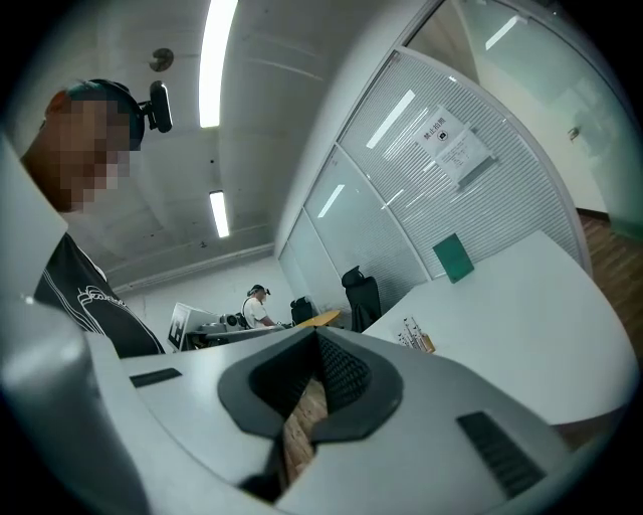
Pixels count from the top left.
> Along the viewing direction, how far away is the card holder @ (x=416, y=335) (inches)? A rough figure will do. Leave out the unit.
15
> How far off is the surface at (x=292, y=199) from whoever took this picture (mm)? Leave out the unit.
2628
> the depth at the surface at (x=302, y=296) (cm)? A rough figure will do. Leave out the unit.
344
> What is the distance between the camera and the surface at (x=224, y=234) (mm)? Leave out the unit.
2869
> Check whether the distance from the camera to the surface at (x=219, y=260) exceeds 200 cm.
yes
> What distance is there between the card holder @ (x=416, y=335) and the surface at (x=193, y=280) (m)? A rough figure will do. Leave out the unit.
4.60
